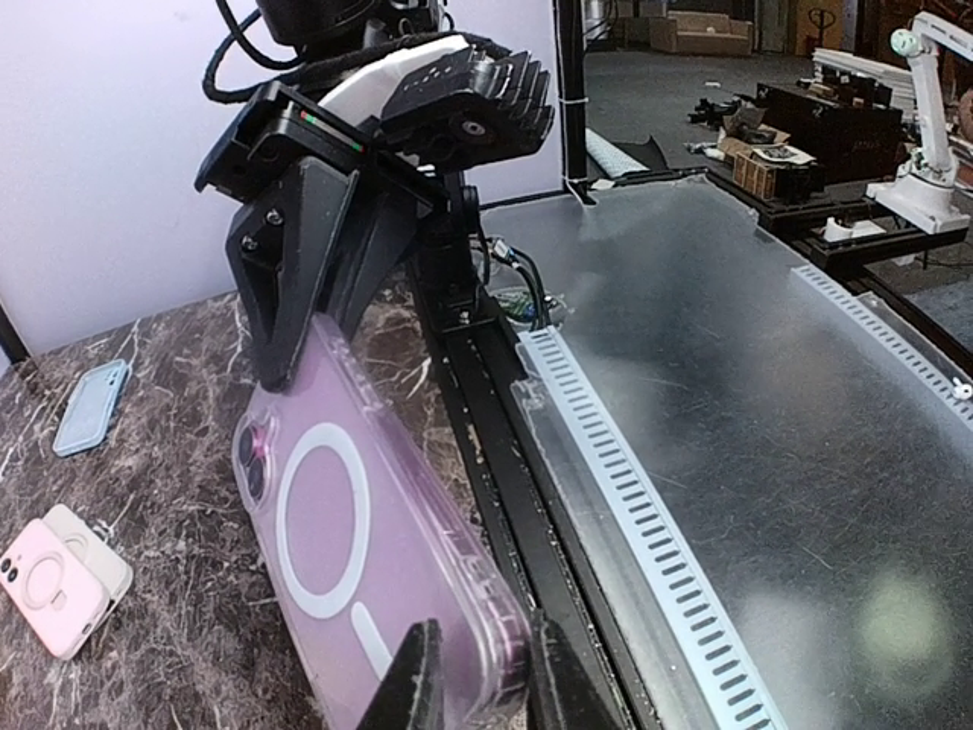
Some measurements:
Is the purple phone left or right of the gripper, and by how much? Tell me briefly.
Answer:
Maybe 2.7 centimeters left.
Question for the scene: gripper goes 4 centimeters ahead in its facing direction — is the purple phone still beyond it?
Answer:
No
